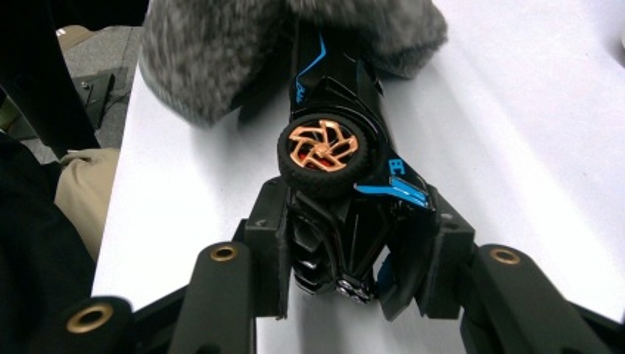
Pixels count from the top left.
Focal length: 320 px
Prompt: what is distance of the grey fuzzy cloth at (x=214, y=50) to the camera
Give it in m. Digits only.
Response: 0.135

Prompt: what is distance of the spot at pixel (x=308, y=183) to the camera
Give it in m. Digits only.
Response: 0.075

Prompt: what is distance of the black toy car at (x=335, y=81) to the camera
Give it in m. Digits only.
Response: 0.096

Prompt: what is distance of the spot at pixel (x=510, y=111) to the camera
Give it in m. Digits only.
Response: 0.173

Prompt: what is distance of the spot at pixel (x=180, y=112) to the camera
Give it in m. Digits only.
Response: 0.148

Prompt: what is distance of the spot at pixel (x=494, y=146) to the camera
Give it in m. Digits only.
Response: 0.160

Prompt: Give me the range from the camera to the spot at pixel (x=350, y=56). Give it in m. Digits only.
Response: 0.109

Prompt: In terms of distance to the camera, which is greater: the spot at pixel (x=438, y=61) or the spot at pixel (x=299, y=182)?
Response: spot at pixel (x=438, y=61)

